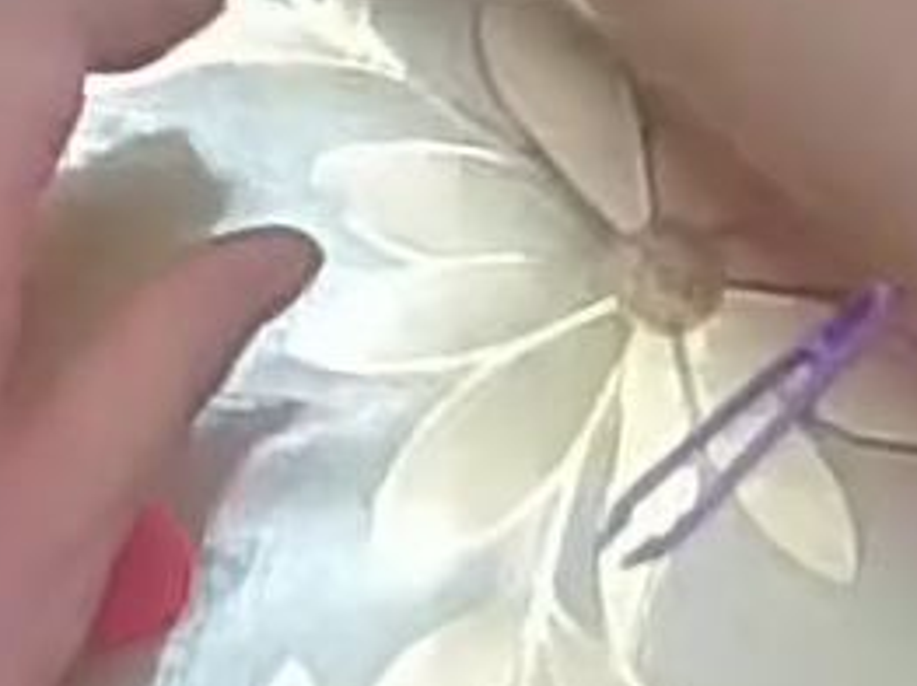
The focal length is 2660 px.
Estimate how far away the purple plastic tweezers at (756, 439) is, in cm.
39.0
